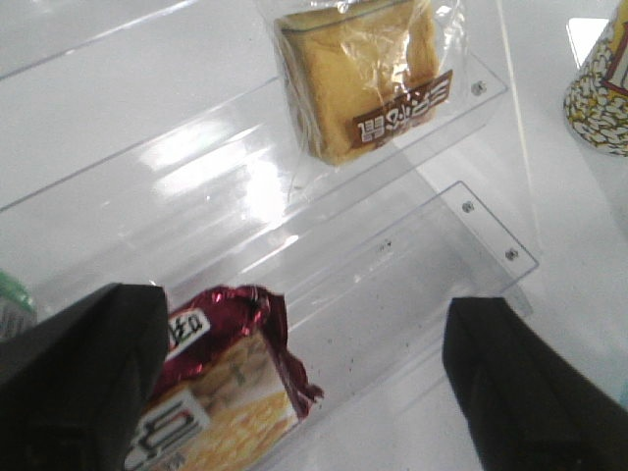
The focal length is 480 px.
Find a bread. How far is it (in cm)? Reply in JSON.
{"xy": [354, 59], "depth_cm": 22.2}
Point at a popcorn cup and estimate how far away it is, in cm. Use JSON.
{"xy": [596, 98], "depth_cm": 37.7}
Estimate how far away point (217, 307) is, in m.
0.209
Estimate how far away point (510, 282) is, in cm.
35.0
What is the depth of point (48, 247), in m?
0.350
